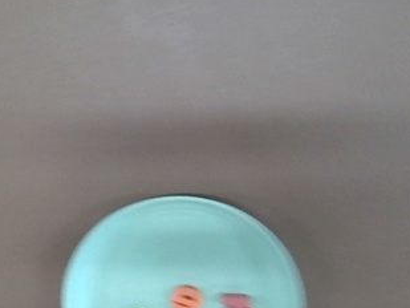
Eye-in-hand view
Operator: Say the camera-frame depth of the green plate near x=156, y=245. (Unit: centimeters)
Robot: approx. 43 cm
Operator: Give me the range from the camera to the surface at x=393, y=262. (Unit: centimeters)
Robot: approx. 44 cm
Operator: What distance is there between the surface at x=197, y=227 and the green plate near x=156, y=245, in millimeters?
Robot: approx. 38 mm
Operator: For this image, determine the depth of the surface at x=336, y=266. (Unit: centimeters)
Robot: approx. 44 cm
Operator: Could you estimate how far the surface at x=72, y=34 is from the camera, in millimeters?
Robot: approx. 407 mm
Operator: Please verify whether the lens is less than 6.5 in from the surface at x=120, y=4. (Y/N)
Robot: N
